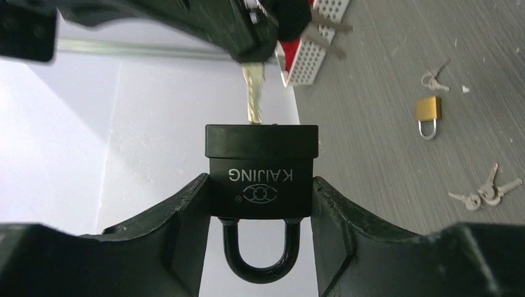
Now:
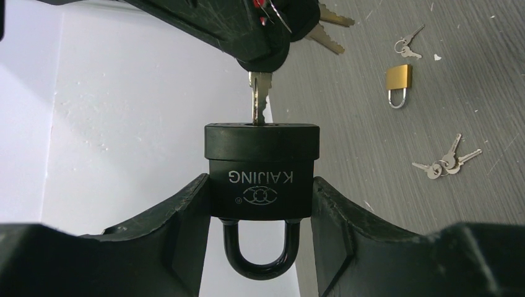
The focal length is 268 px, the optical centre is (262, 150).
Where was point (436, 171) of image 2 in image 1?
[475, 202]
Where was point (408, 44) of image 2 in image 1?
[435, 78]
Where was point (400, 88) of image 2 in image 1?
[430, 119]
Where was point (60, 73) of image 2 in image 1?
[116, 114]
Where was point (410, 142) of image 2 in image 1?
[445, 172]
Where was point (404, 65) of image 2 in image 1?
[432, 97]
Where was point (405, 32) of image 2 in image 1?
[431, 66]
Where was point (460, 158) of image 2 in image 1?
[499, 188]
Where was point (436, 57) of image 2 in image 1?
[465, 89]
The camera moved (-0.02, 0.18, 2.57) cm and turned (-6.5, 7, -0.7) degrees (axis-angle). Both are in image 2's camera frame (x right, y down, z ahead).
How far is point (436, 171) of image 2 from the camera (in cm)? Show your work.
In image 1: (475, 202)
Lens distortion: small
With the camera's turn undone = (475, 202) rotated by (6.5, -7, 0.7) degrees = (423, 170)
Shift in x = 423 − 436 = -13 px
Pixels from centre = 423 − 262 = 161 px
Depth = (focal length × move right − pixels from centre × move ahead) / shift = (268 × (-0.02) − 161 × 2.57) / (-13) = (-5.36 − 413.77) / (-13) = -419.13 / (-13) = 32.2 cm
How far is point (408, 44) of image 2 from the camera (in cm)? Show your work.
In image 1: (435, 78)
Lens distortion: small
With the camera's turn undone = (435, 78) rotated by (6.5, -7, 0.7) degrees = (398, 52)
Shift in x = 398 − 408 = -10 px
Pixels from centre = 398 − 262 = 136 px
Depth = (focal length × move right − pixels from centre × move ahead) / shift = (268 × (-0.02) − 136 × 2.57) / (-10) = (-5.36 − 349.52) / (-10) = -354.88 / (-10) = 35.5 cm
